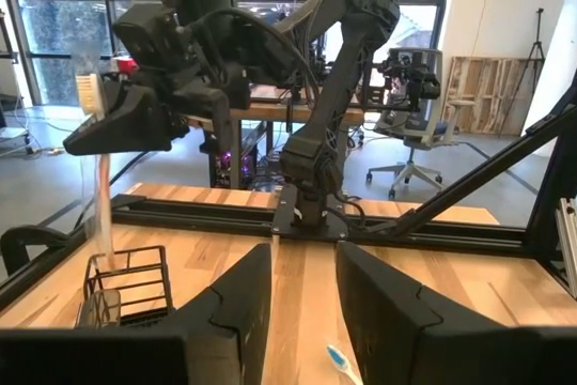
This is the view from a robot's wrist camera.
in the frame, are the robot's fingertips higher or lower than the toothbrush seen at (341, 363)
higher
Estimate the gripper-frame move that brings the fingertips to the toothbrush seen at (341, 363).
0.055 metres right, 0.222 metres down, 0.173 metres forward
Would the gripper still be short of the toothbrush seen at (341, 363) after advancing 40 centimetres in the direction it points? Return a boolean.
false
